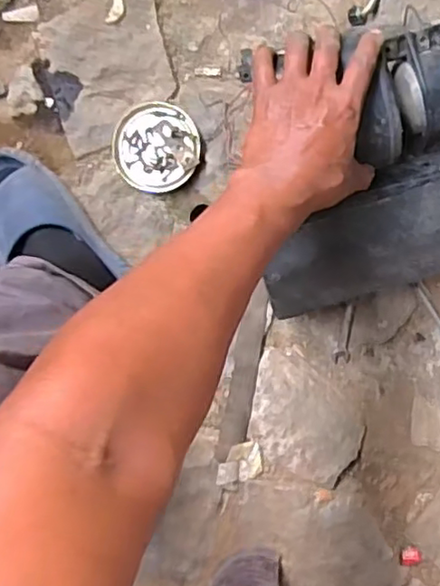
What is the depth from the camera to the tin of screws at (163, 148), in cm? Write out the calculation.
Edges: (157, 101), (157, 196)
Actual span across the line of sight: about 11.5 cm
Span in the image = 196 - 101 = 95 px
Focal length: about 630 px
Depth = focal length * actual span / span in the image = 630 * 11.5 / 95 = 76.3 cm
